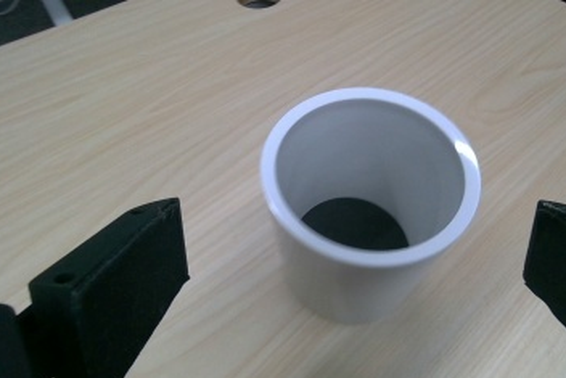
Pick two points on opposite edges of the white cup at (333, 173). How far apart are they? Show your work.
Real span ≈ 8.3 cm
Edges: (277, 122), (430, 260)
Span in pixels = √((430 - 277)² + (260 - 122)²) = 206 px
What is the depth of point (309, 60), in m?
0.32
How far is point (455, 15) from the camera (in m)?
0.36
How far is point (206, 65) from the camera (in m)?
0.32
